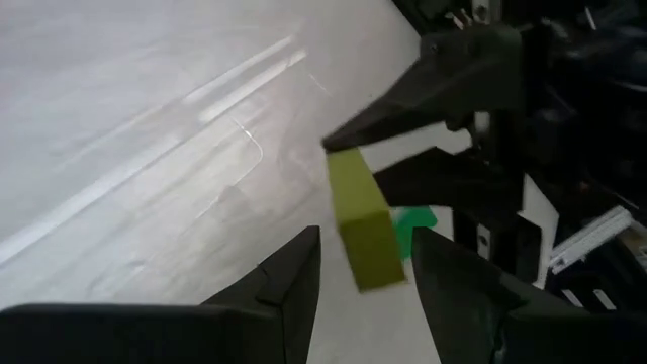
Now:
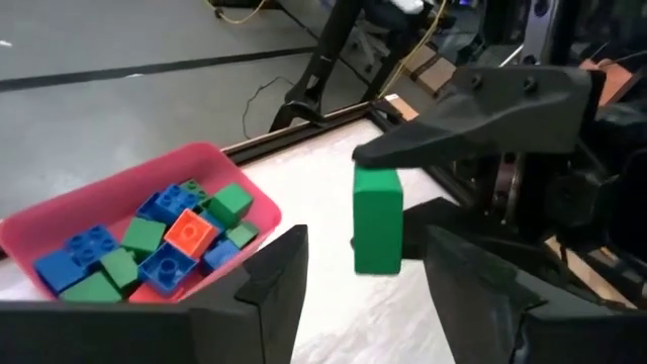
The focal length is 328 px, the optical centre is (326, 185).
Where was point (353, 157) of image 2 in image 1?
moved
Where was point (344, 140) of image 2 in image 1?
out of view
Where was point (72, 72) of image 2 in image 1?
out of view
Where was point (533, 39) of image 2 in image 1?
moved
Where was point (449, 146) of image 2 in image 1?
moved
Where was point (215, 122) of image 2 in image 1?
out of view
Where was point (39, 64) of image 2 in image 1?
out of view
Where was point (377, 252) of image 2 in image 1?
moved
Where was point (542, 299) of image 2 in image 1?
on the gripper
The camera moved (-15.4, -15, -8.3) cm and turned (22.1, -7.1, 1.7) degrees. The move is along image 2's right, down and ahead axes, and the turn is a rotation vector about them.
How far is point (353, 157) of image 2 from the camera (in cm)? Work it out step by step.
Same point in image 1: it moved, so can't triangulate
Depth ≈ 12.1 cm
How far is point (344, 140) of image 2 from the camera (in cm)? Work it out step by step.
Same point in image 1: out of view, so can't triangulate
Depth ≈ 59.6 cm
